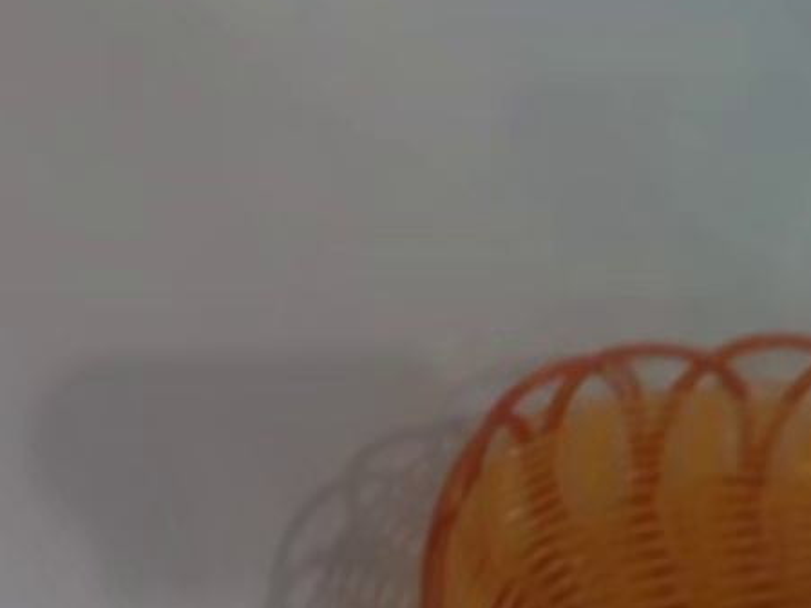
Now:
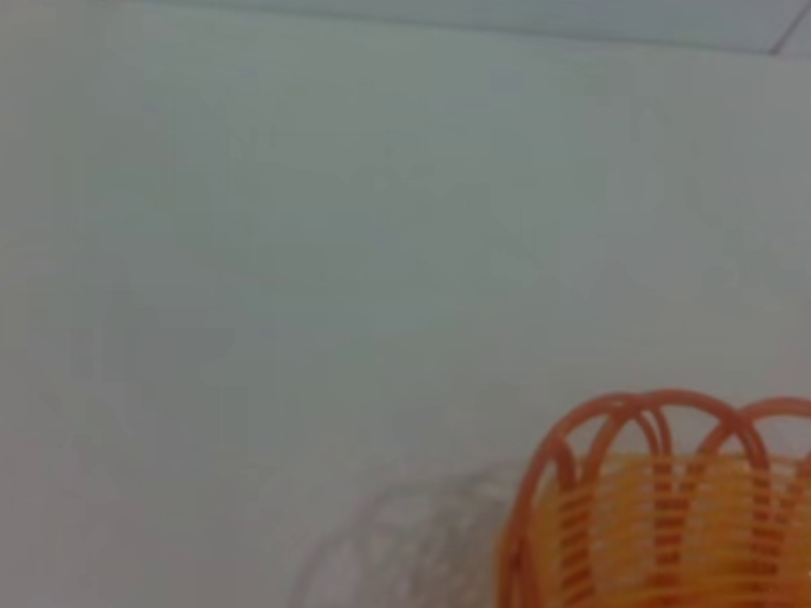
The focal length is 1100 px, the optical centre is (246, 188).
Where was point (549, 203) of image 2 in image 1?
out of view
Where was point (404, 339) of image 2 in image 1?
[374, 81]
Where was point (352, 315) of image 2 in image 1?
[327, 73]
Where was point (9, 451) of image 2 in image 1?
[91, 267]
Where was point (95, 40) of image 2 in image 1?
out of view
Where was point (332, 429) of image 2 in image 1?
[329, 177]
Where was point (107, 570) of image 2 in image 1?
[188, 333]
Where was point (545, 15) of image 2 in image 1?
out of view
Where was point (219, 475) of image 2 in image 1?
[251, 239]
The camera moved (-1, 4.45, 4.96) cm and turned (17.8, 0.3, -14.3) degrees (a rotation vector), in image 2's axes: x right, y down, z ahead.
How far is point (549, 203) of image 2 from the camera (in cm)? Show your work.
Same point in image 1: out of view, so can't triangulate
Estimated depth ≈ 38.1 cm
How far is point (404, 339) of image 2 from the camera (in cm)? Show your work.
Same point in image 1: (374, 81)
Lens distortion: small
Corrected for the turn = (374, 81) rotated by (-17.8, -0.3, 14.3) degrees = (351, 459)
Parallax in y = 459 − 339 = 120 px
Pixels from centre = 459 − 188 = 271 px
Depth = (focal length × move down − pixels from centre × move ahead) / parallax = (1100 × 4.45 − 271 × 4.96) / 120 = (4895 − 1344.16) / 120 = 3550.84 / 120 = 29.6 cm
